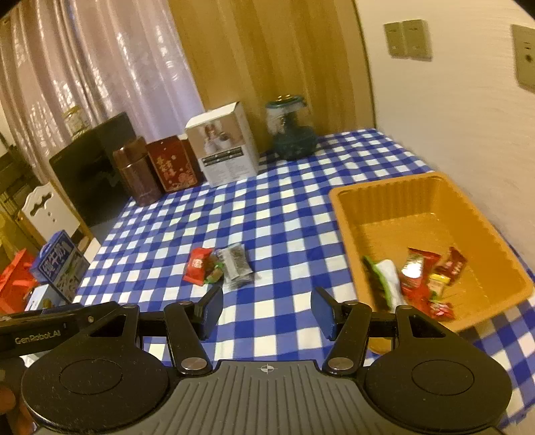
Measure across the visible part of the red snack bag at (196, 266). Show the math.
True span ≈ 6.3 cm
Endpoints: (192, 283), (201, 248)
Span in pixels = √((201 − 192)² + (283 − 248)²) = 36 px
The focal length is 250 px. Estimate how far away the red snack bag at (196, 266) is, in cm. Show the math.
Depth = focal length × true span / span in pixels = 250 × 6.3 / 36 = 43.8 cm
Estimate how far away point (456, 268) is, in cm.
26.8
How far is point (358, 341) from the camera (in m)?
0.067
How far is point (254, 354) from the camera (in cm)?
28.4
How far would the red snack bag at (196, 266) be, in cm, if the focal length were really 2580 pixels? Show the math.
Depth = focal length × true span / span in pixels = 2580 × 6.3 / 36 = 451.5 cm
